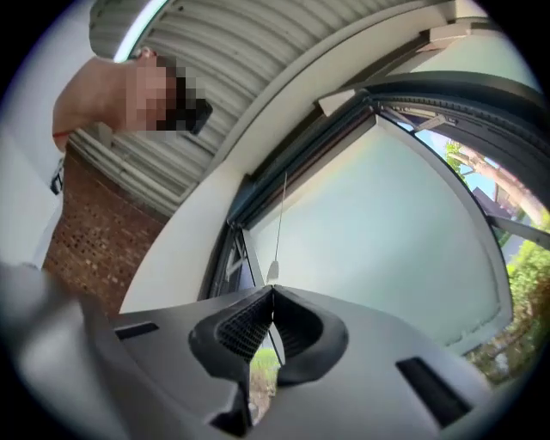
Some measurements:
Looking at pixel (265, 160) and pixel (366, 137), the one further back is pixel (265, 160).
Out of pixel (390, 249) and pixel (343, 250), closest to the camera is pixel (390, 249).
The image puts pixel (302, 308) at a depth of 67 mm.
